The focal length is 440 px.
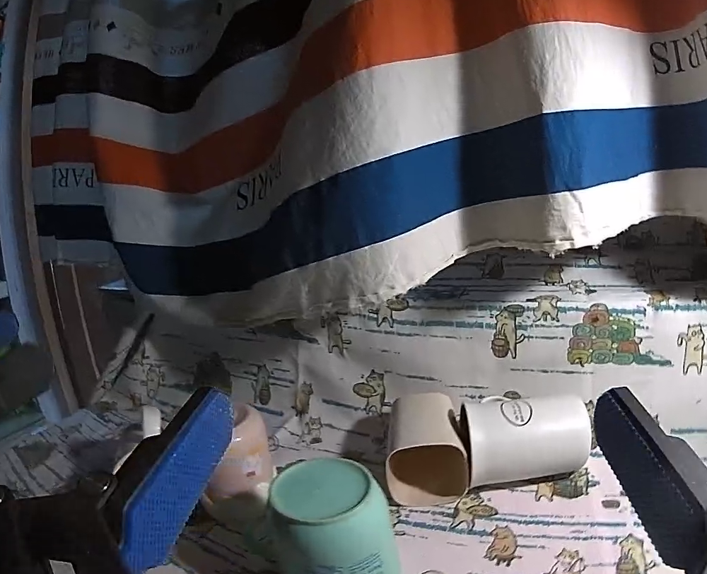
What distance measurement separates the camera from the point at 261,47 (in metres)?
0.433

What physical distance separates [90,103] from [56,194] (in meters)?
0.246

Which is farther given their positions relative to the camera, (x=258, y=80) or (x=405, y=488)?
(x=258, y=80)

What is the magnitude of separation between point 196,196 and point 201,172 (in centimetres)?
3.3

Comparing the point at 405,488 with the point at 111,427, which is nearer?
the point at 405,488

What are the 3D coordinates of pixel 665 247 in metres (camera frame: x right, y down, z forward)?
(0.377, -0.044, 0.428)

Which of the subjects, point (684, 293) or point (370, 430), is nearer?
point (684, 293)

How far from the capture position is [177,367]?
609 millimetres

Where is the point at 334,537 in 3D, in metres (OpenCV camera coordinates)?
(-0.016, 0.149, 0.229)

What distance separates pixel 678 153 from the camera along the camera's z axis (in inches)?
12.16

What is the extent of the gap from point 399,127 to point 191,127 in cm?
32.8

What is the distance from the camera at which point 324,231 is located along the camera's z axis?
35.9 cm

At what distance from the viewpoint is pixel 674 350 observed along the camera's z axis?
330 mm

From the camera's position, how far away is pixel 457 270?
0.512 metres

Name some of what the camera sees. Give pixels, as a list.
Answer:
- cat-print cloth [663,565]

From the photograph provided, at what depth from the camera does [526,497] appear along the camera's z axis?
1.080 ft

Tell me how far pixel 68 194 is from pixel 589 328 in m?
0.837

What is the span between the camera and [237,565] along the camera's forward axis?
28.9 centimetres
